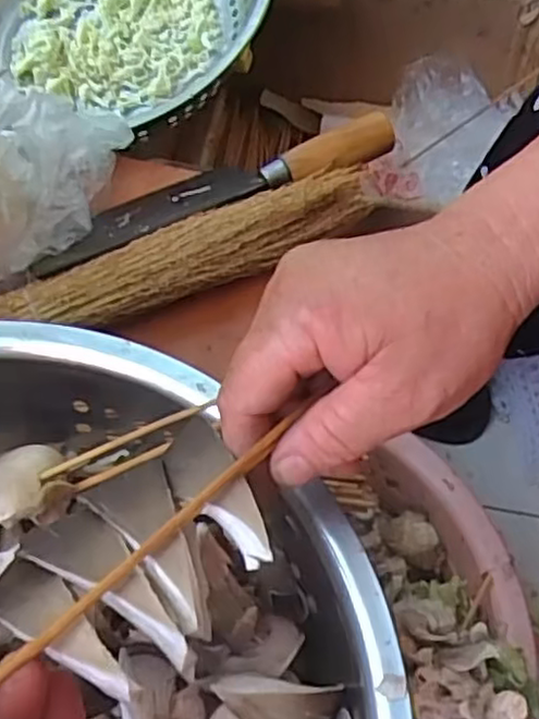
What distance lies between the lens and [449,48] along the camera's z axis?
2.708ft

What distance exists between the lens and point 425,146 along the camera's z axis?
33.86 inches

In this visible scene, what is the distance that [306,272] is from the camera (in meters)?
0.25

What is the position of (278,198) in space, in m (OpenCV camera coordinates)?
(0.006, -0.108, 0.495)

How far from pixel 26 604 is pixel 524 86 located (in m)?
0.75

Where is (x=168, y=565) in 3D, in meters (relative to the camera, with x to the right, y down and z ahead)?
(-0.032, 0.066, 0.239)

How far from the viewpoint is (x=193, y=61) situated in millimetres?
689

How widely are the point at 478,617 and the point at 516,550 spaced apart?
0.21m

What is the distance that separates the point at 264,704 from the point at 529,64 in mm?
733

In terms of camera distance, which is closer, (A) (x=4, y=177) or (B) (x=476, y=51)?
(A) (x=4, y=177)

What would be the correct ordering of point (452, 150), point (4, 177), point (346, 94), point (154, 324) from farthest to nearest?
1. point (346, 94)
2. point (452, 150)
3. point (154, 324)
4. point (4, 177)

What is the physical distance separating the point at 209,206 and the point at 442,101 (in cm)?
43.9

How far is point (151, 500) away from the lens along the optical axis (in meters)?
0.26

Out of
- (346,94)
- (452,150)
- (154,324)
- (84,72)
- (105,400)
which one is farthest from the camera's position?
(346,94)

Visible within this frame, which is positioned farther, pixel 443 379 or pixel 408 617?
pixel 408 617

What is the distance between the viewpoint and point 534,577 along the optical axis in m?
0.70

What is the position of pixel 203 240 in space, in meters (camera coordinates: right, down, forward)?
(-0.043, -0.078, 0.482)

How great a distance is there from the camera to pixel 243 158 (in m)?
0.96

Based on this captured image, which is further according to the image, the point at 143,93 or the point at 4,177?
the point at 143,93

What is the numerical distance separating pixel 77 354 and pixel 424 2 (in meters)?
0.63

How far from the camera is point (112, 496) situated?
0.26 m

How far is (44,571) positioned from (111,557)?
0.90 inches

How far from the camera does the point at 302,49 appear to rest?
83.8 cm
